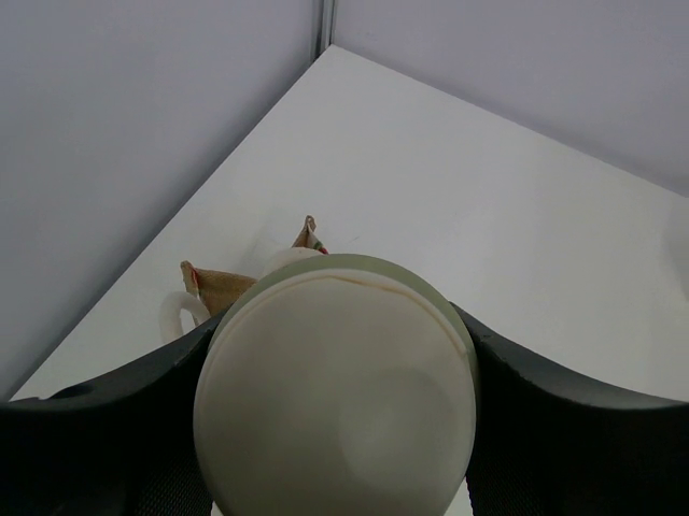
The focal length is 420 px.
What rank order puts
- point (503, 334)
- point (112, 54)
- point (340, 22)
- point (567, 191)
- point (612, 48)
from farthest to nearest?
point (340, 22) → point (567, 191) → point (612, 48) → point (503, 334) → point (112, 54)

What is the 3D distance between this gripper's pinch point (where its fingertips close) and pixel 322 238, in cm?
38.5

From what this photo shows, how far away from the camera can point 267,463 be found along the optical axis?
7.9cm

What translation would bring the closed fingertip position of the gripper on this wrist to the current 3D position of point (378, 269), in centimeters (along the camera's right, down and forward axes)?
(0.9, -1.6, -5.5)

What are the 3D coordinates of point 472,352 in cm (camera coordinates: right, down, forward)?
(2.9, 2.1, 9.8)

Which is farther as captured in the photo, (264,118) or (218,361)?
(264,118)

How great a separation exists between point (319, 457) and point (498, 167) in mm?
615

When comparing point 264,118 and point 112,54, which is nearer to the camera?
point 112,54

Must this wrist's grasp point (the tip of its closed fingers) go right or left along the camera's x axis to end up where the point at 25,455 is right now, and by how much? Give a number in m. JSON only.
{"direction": "left", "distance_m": 0.038}

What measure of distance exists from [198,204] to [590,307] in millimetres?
513

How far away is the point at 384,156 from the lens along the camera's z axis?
606 millimetres

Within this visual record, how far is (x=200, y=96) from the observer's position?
49.8 cm

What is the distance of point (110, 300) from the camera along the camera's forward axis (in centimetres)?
46.4

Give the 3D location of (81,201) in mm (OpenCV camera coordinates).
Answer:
(-257, -58, 401)

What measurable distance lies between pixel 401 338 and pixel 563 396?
0.030 m

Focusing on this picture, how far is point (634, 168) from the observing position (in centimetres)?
65.4

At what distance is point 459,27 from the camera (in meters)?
0.604

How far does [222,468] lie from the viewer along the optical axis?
0.266ft

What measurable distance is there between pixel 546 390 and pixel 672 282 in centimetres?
63.4

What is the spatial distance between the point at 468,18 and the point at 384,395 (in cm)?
64.8

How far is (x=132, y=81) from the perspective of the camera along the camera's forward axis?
39.1cm

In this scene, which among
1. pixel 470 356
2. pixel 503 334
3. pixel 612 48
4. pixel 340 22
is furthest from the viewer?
pixel 340 22

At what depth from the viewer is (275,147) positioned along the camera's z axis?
59.1 cm

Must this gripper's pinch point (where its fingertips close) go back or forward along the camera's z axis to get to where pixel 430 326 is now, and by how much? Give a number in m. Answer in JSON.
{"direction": "back", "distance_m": 0.064}

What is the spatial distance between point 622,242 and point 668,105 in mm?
193

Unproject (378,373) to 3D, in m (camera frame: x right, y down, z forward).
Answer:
(0.006, 0.022, 0.081)

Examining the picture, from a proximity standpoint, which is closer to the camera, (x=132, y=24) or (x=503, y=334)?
(x=132, y=24)
